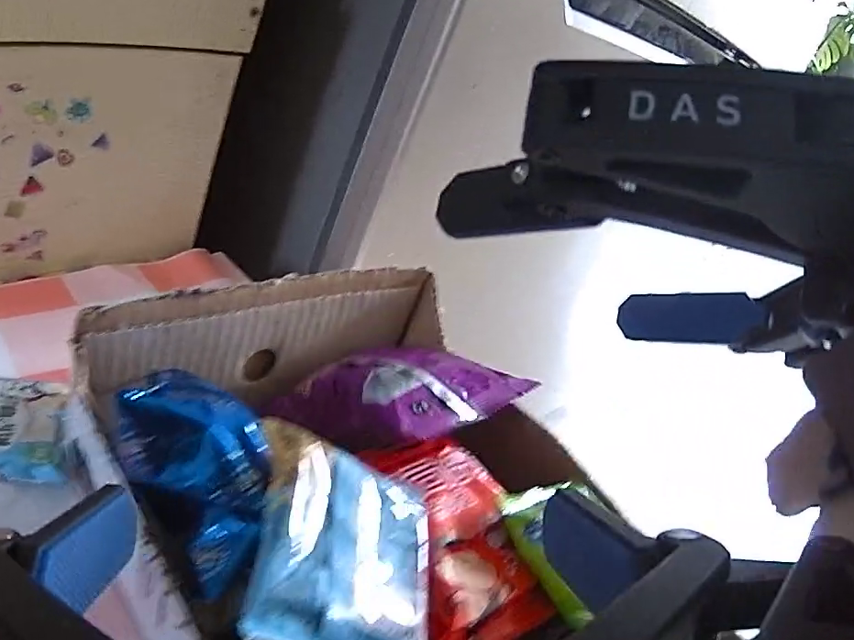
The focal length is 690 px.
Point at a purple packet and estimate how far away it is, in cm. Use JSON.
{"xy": [394, 396], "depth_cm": 28.9}
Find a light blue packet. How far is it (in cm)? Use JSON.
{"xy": [339, 570], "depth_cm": 19.1}
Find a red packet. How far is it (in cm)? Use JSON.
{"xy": [468, 543], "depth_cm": 24.0}
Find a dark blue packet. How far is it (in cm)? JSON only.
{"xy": [193, 460], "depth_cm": 20.4}
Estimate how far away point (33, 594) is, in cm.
7.7
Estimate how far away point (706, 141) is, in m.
0.097
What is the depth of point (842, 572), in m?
0.075
